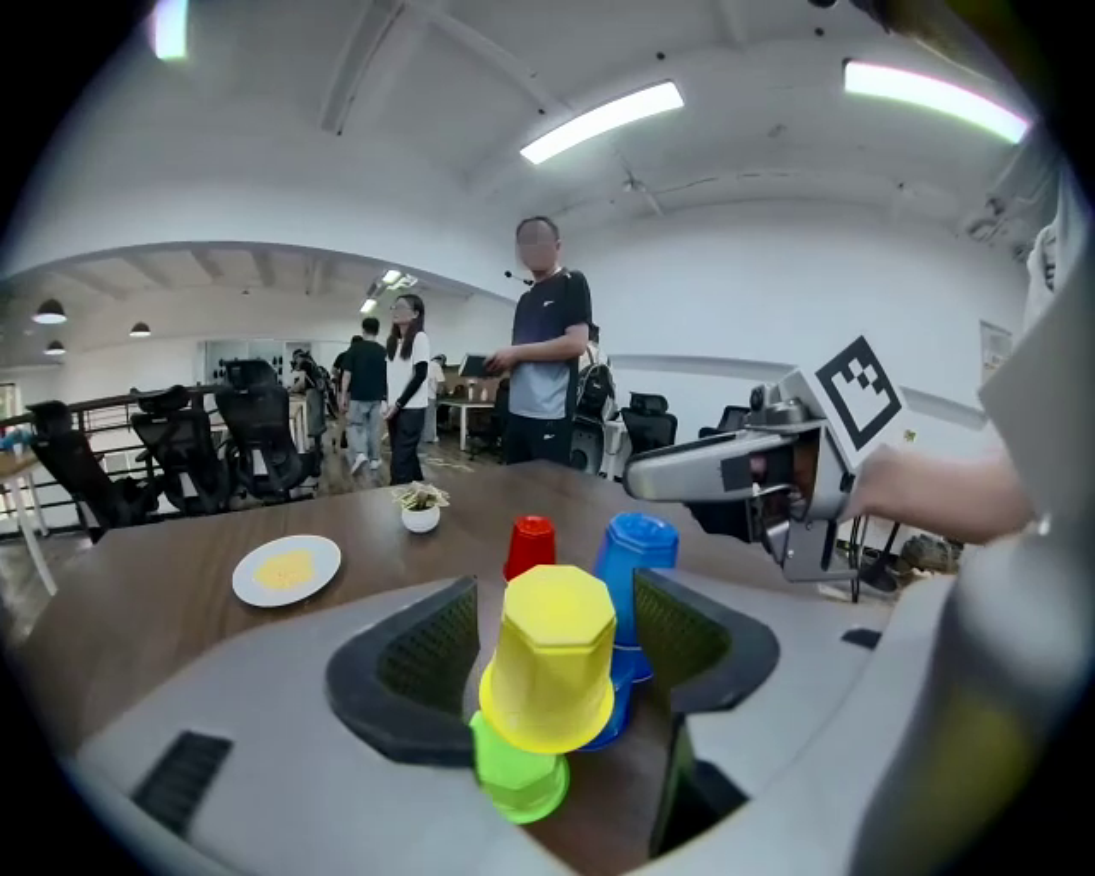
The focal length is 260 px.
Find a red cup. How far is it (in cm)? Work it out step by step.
Position in the image: (529, 548)
Edges: (509, 549), (555, 549)
Size in the image = 555 - 509 = 46 px
True size ≈ 5.6 cm
Distance from the camera = focal length · true size / size in the image = 260 · 5.6 / 46 = 31.7 cm
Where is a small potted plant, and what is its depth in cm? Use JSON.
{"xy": [418, 509], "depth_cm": 38.2}
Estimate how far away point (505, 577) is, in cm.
31.0
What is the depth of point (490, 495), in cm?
57.3
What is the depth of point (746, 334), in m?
1.854
